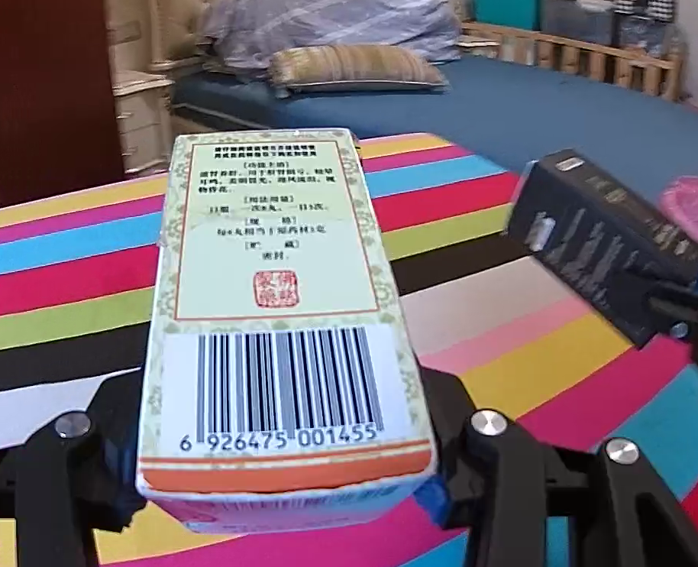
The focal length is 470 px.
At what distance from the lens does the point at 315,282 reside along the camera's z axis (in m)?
0.10

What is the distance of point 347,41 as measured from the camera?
1715 mm

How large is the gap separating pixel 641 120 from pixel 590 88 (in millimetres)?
484

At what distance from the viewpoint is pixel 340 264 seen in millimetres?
101

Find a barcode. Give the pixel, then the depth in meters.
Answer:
(287, 383), 0.082 meters

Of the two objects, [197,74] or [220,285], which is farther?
[197,74]

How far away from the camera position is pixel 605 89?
1.77 metres

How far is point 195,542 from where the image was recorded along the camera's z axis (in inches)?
7.36

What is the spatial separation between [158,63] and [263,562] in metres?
2.06

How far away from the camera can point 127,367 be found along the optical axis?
273 mm

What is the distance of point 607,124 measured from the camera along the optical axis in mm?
1262

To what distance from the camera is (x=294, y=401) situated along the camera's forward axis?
80 millimetres

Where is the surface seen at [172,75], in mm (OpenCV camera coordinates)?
(-748, -884, 1775)

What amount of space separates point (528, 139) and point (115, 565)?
117.1 centimetres

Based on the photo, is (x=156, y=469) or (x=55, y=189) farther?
(x=55, y=189)

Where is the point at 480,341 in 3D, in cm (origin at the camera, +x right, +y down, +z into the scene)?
(8.9, 4.1, 31.0)

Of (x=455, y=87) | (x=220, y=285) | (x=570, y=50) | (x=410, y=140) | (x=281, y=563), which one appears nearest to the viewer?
(x=220, y=285)

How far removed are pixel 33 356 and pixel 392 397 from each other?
289mm
